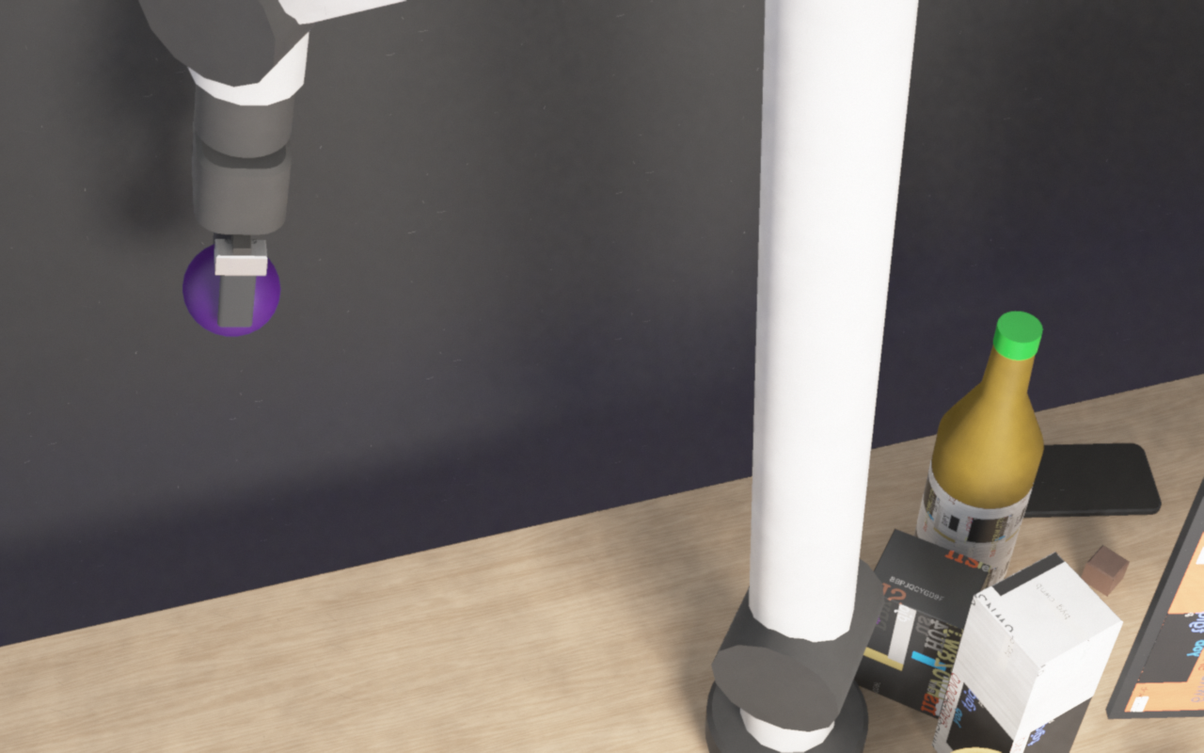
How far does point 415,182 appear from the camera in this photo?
50.49 inches

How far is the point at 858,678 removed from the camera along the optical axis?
49.40 inches

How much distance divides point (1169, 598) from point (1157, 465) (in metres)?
0.418

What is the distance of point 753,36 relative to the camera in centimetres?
127.1

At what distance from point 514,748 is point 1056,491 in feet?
1.672

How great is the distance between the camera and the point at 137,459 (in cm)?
142.0

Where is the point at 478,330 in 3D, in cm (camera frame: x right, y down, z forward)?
(-10.8, -4.0, 142.1)

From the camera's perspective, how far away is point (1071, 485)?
1385 millimetres

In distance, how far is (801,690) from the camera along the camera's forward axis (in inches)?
42.88

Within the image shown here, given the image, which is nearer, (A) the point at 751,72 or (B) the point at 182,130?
(B) the point at 182,130

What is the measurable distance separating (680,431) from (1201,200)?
547 millimetres

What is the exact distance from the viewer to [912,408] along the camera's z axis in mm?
1679

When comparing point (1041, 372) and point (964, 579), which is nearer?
point (964, 579)

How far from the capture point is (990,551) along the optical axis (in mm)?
1228

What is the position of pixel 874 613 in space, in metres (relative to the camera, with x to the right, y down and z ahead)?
(0.189, 0.164, 1.130)

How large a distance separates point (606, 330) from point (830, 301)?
62.2cm

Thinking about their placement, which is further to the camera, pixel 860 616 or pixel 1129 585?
pixel 1129 585
